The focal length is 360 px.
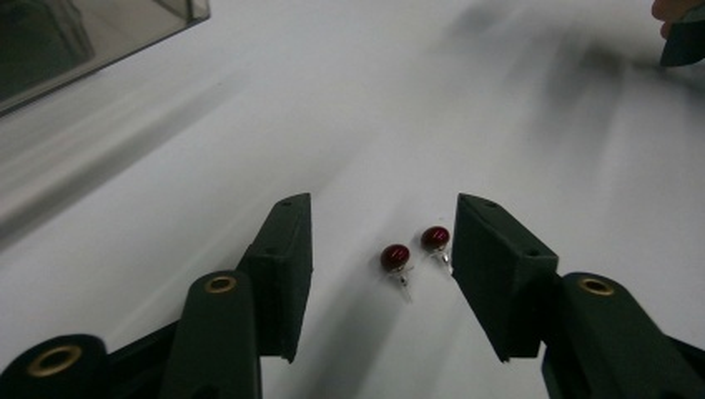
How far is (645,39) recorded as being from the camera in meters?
0.299

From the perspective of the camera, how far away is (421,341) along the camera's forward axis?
0.126 meters

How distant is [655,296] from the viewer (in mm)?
153

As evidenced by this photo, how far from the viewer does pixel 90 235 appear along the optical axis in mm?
129

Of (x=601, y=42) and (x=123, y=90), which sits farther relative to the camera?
(x=601, y=42)

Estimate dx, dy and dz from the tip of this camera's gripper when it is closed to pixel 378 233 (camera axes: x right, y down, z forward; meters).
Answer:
(0.001, 0.007, 0.035)

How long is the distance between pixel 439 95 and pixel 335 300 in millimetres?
138

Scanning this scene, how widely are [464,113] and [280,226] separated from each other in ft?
0.505

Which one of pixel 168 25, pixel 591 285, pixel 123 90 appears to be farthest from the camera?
pixel 123 90

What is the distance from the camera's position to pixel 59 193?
0.446 ft

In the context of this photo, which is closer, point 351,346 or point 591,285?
point 591,285

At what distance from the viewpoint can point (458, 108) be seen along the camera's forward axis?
8.07 inches

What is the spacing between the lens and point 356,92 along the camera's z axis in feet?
0.652

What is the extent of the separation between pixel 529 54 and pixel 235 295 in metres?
0.267

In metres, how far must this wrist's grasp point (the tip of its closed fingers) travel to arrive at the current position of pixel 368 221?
0.038

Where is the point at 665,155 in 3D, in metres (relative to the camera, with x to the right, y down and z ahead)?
(0.186, -0.026, 0.213)

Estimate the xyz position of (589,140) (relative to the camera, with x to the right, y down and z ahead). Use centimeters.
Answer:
(13.8, -3.5, 20.9)

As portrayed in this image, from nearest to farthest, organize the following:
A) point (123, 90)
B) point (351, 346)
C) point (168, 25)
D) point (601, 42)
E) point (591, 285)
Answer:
point (591, 285) → point (168, 25) → point (351, 346) → point (123, 90) → point (601, 42)

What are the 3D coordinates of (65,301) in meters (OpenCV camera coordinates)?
(-0.092, 0.033, 0.115)

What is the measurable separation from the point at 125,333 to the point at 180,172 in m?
0.066

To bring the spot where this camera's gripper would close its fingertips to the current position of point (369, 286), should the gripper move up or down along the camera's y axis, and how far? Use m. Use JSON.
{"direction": "down", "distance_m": 0.025}

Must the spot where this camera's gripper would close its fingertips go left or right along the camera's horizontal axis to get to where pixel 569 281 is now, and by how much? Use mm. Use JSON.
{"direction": "right", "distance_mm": 31}

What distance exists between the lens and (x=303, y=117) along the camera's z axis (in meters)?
0.181

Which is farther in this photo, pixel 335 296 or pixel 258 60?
pixel 258 60

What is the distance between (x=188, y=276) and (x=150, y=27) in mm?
79

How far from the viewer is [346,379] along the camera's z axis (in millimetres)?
115

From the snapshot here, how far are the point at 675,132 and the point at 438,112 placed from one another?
161 mm
